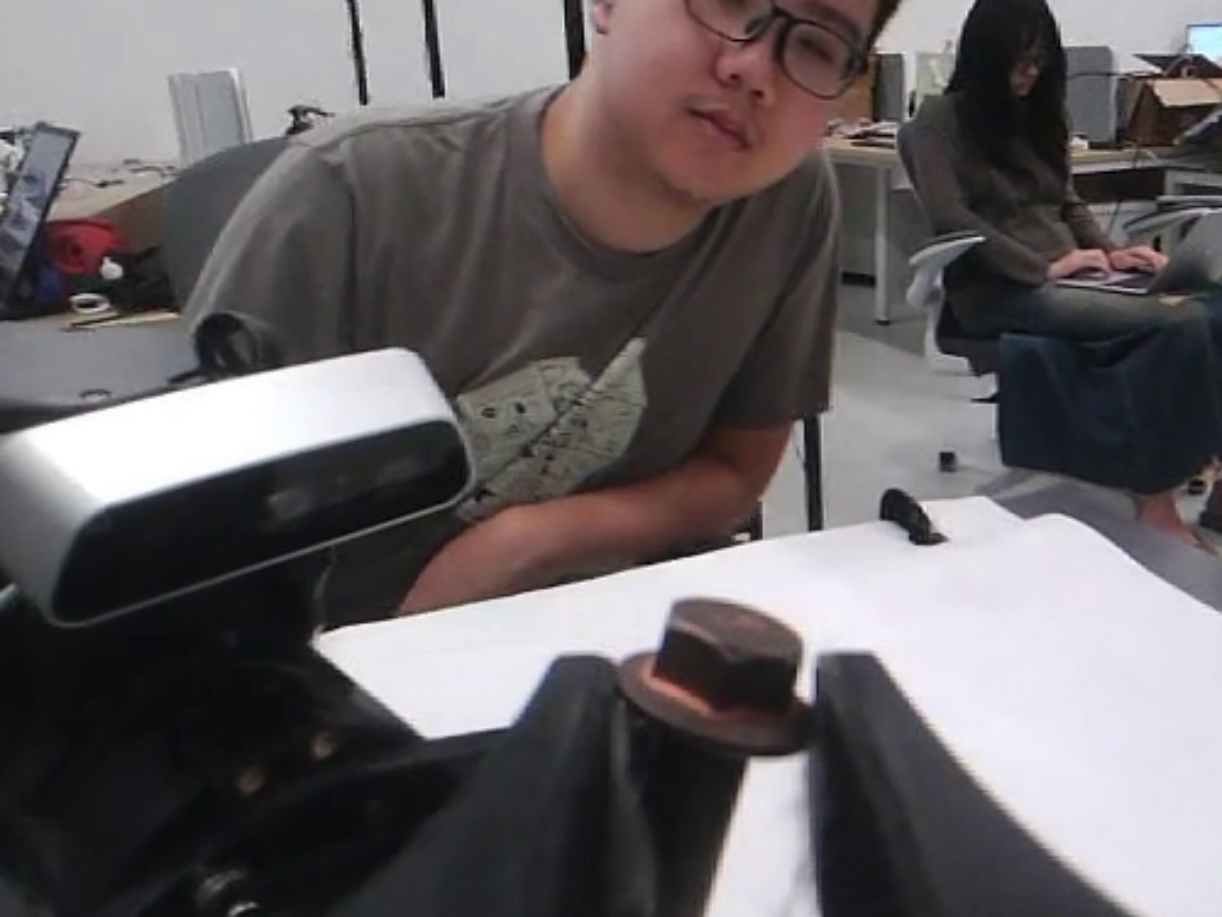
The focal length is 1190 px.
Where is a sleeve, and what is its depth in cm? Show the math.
Position in the image: (279, 267)
Endpoints: (270, 324), (331, 167)
Size in the image = sqrt((331 - 270)^2 + (324 - 167)^2) = 168 px
Actual size: about 9.7 cm
Depth = focal length * actual size / size in the image = 1190 * 9.7 / 168 = 68.7 cm
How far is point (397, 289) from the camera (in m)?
0.71
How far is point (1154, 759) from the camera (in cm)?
55.6
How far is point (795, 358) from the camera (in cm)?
83.7
